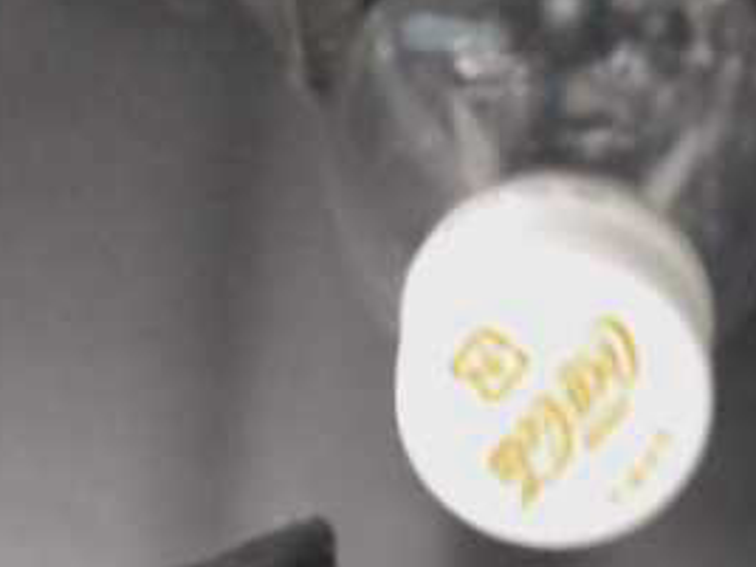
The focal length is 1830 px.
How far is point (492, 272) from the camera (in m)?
0.171
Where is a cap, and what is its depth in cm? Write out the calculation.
Position in the image: (557, 387)
Edge pixels: (554, 176), (554, 548)
Size in the image = 548 - 176 = 372 px
Physical size ≈ 3.8 cm
Distance from the camera = focal length · physical size / size in the image = 1830 · 3.8 / 372 = 18.7 cm
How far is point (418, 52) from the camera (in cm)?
22.8
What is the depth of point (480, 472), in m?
0.177
